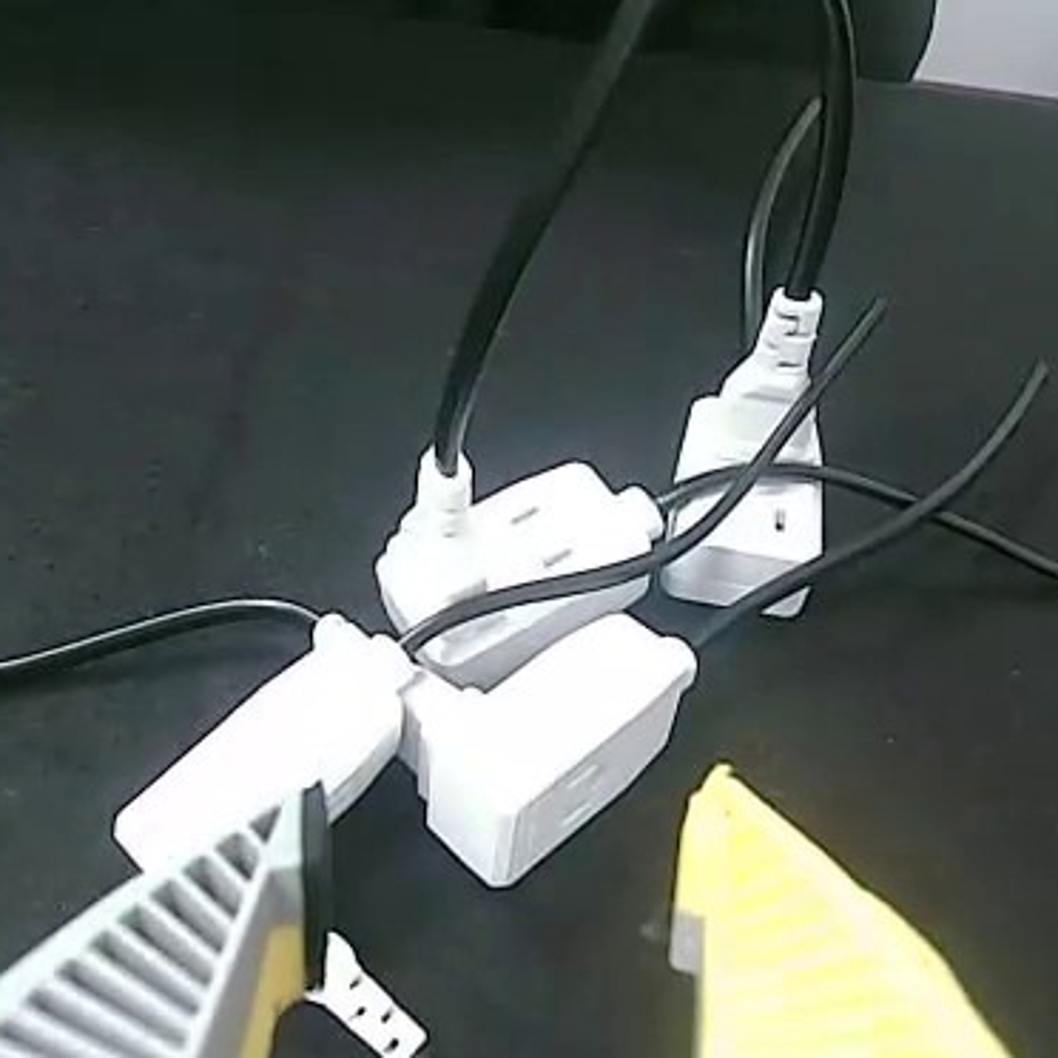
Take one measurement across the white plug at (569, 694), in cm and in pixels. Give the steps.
Physical span: about 5.1 cm
Edge pixels: (428, 812), (649, 628)
Apparent span = sqrt((649 - 428)^2 + (812 - 628)^2) = 288 px
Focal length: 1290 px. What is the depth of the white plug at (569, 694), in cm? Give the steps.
Distance from the camera = focal length * physical span / apparent span = 1290 * 5.1 / 288 = 22.8 cm
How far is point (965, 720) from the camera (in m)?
0.256
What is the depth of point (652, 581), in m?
0.271
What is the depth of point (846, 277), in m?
0.339
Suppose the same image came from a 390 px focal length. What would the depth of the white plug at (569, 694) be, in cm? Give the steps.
Distance from the camera = focal length * physical span / apparent span = 390 * 5.1 / 288 = 6.9 cm
